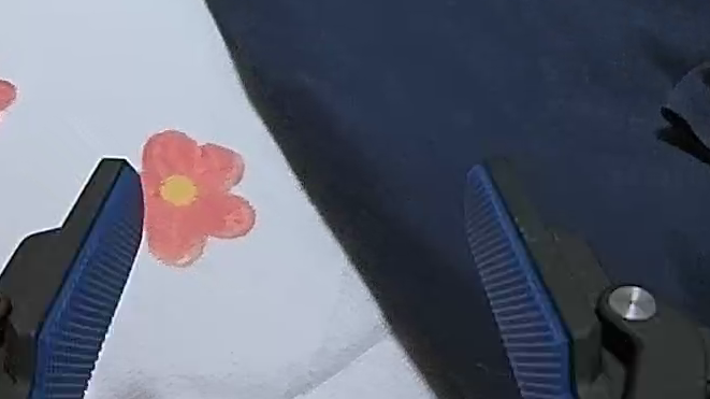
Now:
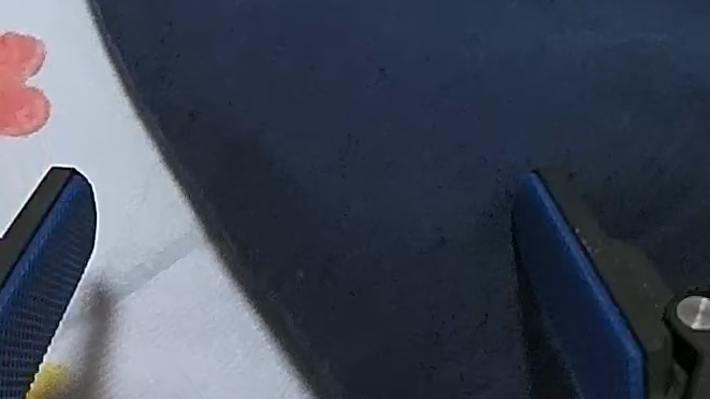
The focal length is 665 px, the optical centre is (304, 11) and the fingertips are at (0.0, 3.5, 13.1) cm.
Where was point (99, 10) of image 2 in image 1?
[267, 119]
